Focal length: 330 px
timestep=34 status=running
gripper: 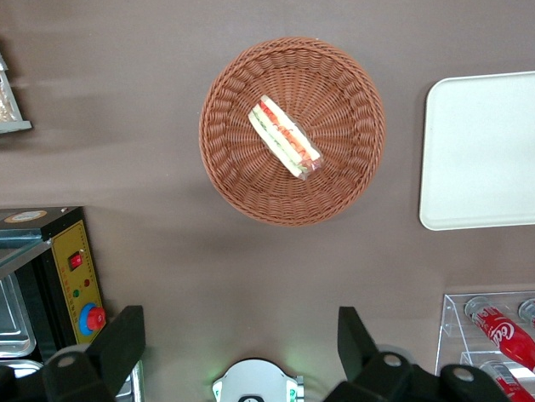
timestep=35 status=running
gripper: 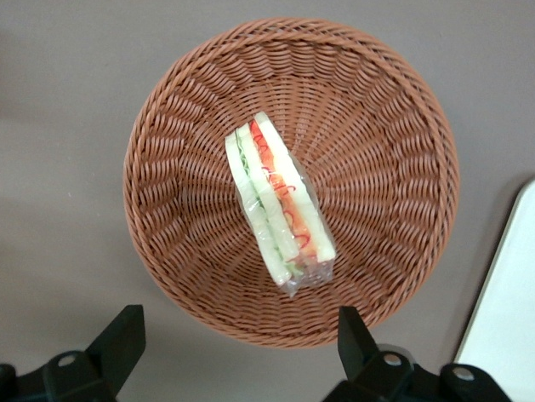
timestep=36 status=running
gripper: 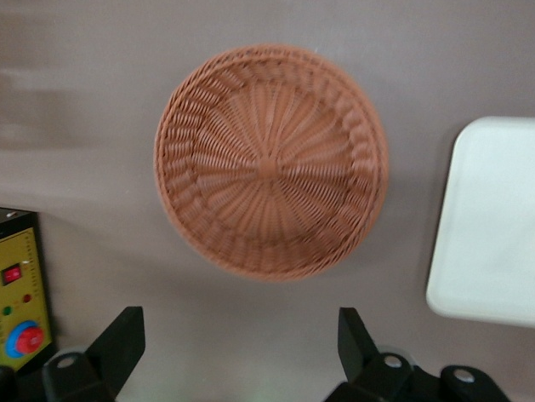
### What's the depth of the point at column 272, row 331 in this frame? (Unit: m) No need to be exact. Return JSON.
{"result_m": 0.53}

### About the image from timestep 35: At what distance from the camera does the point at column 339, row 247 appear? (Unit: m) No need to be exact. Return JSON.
{"result_m": 0.34}

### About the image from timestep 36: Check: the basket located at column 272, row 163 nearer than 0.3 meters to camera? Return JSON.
{"result": false}

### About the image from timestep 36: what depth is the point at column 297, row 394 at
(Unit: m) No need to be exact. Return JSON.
{"result_m": 0.55}

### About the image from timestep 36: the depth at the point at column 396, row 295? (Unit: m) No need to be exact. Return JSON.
{"result_m": 0.48}

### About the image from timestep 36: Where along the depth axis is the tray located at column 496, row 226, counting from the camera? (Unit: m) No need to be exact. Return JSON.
{"result_m": 0.42}

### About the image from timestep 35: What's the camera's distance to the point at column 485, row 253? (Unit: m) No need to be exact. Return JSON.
{"result_m": 0.35}

